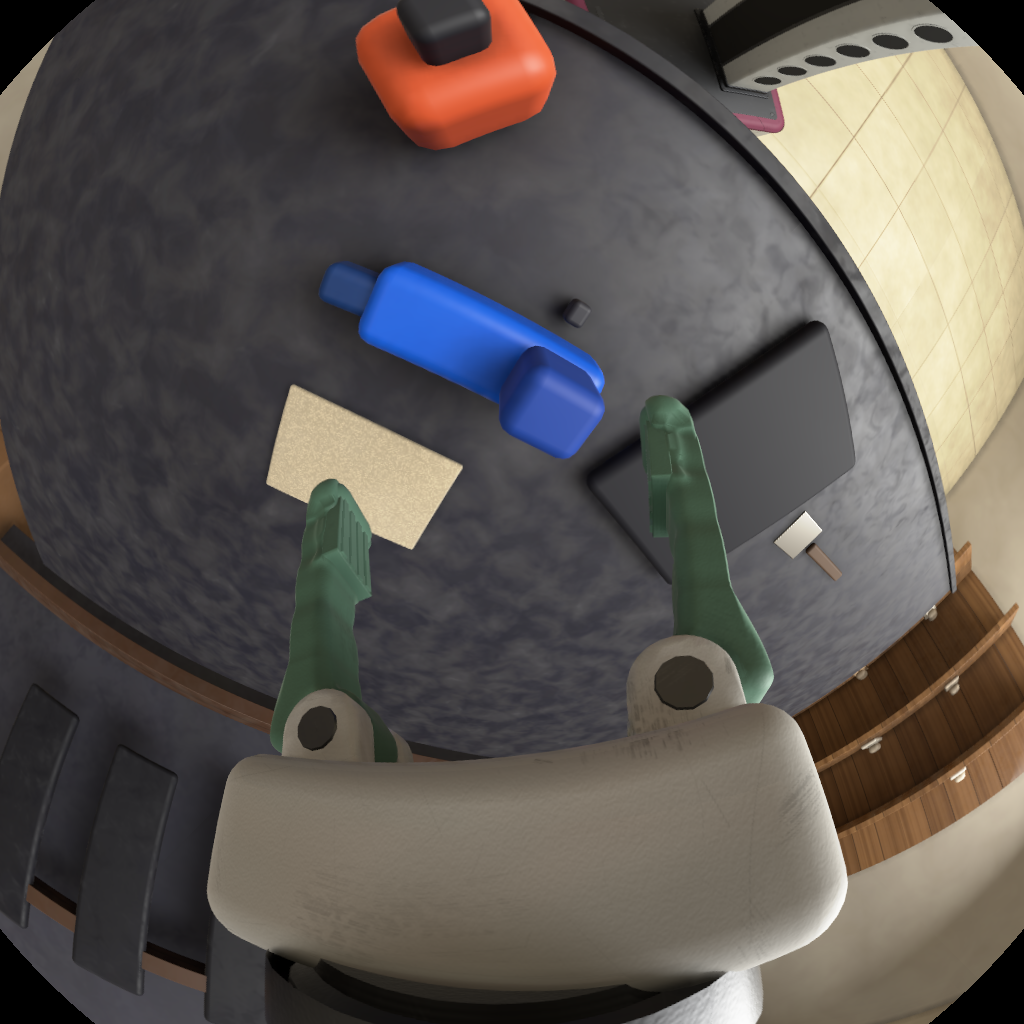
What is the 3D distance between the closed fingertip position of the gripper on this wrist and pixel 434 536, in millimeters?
255

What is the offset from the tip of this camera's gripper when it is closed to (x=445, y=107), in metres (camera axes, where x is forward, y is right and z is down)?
(-0.019, -0.025, -0.175)

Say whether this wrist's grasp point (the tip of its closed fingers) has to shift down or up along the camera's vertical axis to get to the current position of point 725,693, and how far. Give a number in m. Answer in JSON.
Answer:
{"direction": "down", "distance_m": 0.041}

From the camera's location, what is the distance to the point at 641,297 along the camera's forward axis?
9.71 inches

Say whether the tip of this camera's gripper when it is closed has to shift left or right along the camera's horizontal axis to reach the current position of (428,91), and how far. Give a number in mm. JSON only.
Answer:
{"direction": "left", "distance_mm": 32}

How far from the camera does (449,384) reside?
28.6 centimetres

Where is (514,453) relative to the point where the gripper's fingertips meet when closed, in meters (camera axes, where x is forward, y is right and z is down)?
(0.190, 0.008, -0.034)

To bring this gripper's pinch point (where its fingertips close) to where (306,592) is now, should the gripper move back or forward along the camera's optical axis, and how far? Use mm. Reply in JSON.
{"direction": "back", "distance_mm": 40}

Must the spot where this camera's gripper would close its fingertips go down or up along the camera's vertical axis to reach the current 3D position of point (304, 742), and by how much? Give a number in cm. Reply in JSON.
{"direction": "down", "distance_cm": 5.6}

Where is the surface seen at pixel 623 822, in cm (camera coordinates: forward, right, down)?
(3.1, 1.1, 3.2)

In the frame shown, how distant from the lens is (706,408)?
0.28 meters

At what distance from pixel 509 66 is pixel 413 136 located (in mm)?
67

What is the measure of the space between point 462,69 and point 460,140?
6.1 cm

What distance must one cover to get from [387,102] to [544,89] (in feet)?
0.26

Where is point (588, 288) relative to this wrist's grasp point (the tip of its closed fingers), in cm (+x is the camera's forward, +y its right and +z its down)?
(10.9, 6.0, -14.1)

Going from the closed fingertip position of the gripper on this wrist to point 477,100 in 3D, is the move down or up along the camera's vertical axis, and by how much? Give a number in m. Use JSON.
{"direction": "up", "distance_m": 0.180}

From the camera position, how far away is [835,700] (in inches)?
60.84

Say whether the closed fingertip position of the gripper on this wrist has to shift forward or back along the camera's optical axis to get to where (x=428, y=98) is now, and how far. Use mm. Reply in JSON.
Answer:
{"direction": "back", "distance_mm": 26}

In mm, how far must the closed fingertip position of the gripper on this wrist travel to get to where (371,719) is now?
90

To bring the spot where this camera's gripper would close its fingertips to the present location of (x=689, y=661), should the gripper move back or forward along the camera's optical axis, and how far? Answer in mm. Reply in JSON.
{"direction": "back", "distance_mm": 81}
